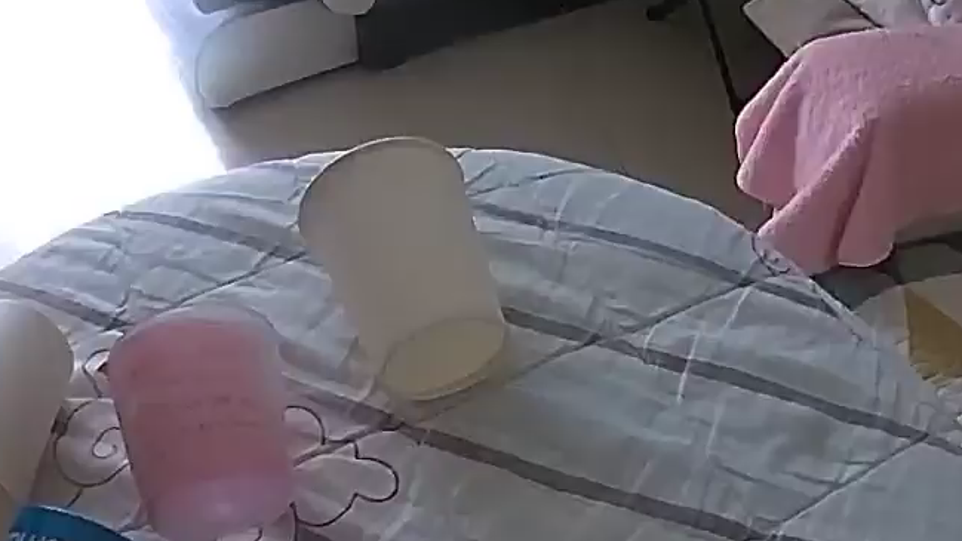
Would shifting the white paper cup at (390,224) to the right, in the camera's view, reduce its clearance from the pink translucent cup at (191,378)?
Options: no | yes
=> no
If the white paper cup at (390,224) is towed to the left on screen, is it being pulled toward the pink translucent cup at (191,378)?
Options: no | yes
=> yes
